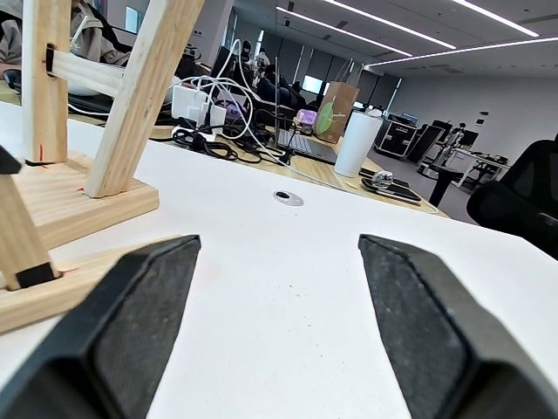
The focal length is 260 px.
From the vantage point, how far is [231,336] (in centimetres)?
19.7

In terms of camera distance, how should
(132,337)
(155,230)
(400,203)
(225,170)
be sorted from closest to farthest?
1. (132,337)
2. (155,230)
3. (225,170)
4. (400,203)

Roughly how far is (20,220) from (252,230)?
0.22 meters

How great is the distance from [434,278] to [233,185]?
41.4 cm

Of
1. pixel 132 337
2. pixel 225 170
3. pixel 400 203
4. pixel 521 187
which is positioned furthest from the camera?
pixel 521 187

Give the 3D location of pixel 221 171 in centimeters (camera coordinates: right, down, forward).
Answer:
(-10.8, -10.2, 49.7)

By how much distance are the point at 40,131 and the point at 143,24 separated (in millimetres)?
176

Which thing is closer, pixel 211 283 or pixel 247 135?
pixel 211 283

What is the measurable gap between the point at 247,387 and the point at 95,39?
1.39 m

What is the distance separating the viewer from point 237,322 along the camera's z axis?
0.21 meters

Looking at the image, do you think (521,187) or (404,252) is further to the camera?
(521,187)

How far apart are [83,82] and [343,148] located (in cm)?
64.4

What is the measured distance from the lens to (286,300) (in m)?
0.24

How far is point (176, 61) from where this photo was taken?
0.23 metres

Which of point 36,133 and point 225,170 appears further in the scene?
point 225,170

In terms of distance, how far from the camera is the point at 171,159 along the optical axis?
0.48 meters

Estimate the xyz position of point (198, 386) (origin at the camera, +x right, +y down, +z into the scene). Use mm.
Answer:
(-49, 98, 162)

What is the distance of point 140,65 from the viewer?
0.695ft

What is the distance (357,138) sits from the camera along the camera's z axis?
2.401 ft

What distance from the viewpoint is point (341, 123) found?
4.235 ft

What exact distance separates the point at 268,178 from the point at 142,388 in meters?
0.49

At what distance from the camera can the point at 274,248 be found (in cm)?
31.7

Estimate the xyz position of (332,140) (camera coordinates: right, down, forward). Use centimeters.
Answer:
(26.9, -42.2, 131.5)
